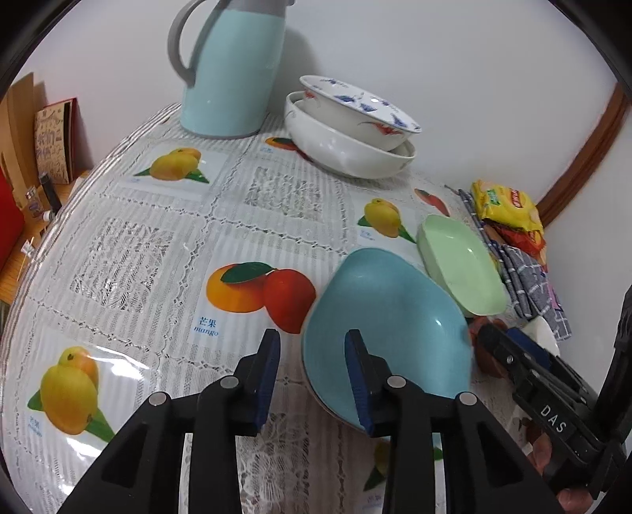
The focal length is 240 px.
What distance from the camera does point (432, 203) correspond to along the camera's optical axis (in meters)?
0.366

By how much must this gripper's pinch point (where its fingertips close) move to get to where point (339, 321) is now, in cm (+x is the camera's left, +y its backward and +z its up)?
(-2.0, -4.2, 0.2)

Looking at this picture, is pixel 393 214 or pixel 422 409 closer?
pixel 422 409

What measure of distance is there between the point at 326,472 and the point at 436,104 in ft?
1.811

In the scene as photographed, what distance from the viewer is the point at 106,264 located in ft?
0.451

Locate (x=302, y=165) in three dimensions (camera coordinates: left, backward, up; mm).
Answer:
(12, -286, 138)

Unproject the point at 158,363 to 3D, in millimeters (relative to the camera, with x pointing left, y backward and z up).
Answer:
(96, -123, -55)

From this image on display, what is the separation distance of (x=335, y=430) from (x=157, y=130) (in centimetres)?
39.5

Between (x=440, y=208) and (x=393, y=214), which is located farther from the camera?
(x=440, y=208)

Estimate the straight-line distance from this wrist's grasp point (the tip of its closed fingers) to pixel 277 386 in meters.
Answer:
0.045

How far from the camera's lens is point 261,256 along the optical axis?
0.192 metres

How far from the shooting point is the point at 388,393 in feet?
0.234

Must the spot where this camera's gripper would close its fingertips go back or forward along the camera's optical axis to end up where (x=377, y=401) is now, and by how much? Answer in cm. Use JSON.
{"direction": "back", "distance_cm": 6.0}

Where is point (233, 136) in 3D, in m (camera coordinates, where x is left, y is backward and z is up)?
(0.105, -0.277, 0.187)

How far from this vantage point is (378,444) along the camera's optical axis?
0.458 feet

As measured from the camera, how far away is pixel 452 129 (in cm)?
37.1

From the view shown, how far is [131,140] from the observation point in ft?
0.707

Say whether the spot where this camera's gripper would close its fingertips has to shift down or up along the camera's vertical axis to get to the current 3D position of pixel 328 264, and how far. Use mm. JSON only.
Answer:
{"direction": "up", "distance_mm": 44}

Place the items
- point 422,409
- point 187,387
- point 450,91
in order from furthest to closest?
point 450,91 > point 187,387 > point 422,409

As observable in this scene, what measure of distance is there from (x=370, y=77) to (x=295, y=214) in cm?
31.5

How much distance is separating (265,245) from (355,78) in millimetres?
352

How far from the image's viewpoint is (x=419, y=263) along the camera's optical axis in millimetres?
257

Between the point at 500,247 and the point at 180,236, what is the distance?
49.2cm

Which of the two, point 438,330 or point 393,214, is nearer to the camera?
point 438,330

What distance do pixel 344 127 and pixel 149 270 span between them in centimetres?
24.4

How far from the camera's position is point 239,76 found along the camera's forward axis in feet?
0.681

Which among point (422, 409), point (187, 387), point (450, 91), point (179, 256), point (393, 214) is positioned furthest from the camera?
point (450, 91)
